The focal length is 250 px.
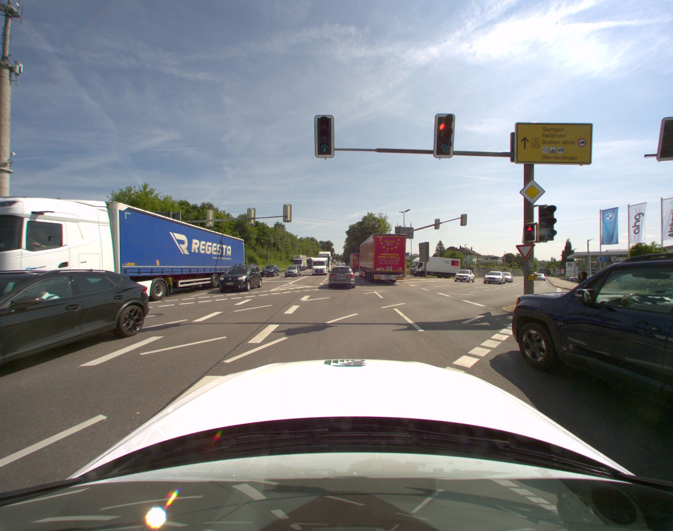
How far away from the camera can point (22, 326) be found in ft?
12.5

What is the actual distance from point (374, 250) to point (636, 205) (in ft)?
82.7

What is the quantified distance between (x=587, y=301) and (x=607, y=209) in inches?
1329

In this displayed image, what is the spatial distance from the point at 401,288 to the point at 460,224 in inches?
399

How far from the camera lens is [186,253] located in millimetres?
14225

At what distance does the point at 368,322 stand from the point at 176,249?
11692 millimetres

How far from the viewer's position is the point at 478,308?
9.12 meters

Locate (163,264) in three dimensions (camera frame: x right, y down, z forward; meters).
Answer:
(-8.66, 0.00, 12.25)

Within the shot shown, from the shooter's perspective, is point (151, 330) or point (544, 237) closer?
point (151, 330)

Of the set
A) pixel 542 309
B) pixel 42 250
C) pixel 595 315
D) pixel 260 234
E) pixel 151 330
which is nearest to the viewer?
pixel 595 315

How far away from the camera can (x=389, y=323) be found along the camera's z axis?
6553 millimetres

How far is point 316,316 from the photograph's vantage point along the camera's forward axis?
743 cm

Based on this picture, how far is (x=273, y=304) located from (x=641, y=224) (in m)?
33.3

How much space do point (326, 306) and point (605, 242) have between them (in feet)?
107

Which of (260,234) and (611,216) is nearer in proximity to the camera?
(611,216)

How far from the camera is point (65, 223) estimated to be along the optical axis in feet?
25.8

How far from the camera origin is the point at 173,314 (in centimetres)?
807

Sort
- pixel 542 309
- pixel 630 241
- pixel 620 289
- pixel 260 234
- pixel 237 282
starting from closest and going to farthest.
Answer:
pixel 620 289, pixel 542 309, pixel 237 282, pixel 630 241, pixel 260 234

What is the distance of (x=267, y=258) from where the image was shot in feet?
223

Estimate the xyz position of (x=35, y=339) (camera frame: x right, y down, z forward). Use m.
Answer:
(-4.68, 1.14, 3.85)

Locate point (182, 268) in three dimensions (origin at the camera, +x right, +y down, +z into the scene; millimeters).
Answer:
(-8664, 235, 13715)

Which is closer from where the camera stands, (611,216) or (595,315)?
(595,315)

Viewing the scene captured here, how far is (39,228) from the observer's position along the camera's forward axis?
871cm
